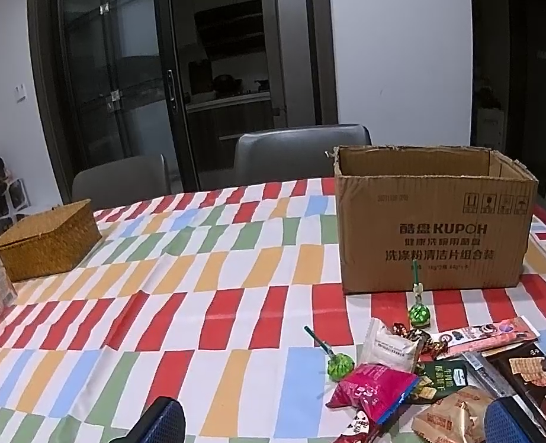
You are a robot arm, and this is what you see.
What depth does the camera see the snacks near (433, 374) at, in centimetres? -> 28.0 centimeters.
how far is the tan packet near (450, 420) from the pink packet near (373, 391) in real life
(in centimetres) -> 6.6 centimeters.
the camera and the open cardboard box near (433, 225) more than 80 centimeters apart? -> No.
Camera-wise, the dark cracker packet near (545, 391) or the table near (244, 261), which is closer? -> The dark cracker packet.
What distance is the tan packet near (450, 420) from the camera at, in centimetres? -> 21.2 centimeters.
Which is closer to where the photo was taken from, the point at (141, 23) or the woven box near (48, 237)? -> The woven box near (48, 237).
